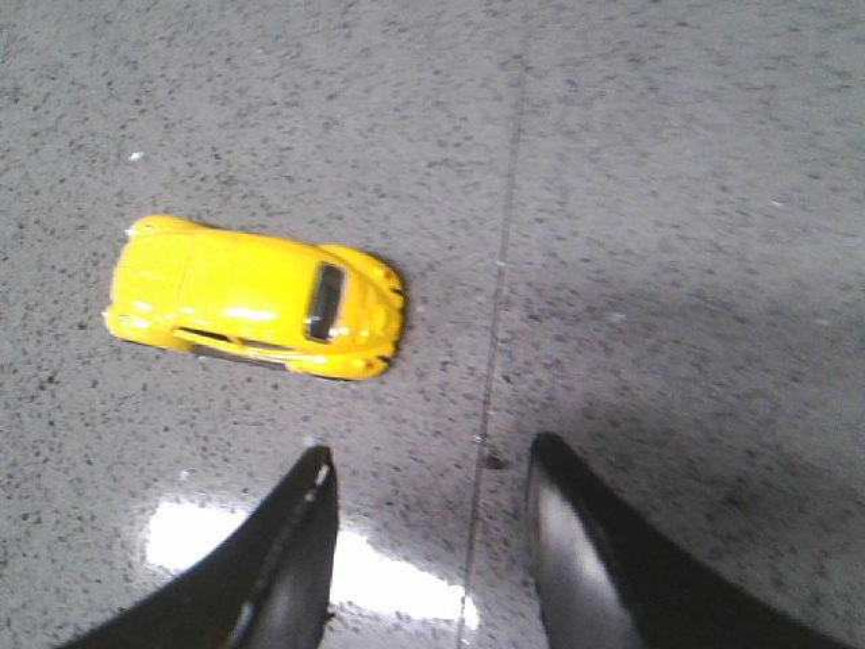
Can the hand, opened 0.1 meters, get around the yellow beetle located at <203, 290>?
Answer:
Yes.
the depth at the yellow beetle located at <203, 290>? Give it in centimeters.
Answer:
22.0 centimeters.
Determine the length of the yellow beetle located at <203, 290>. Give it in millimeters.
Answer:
102 millimeters.
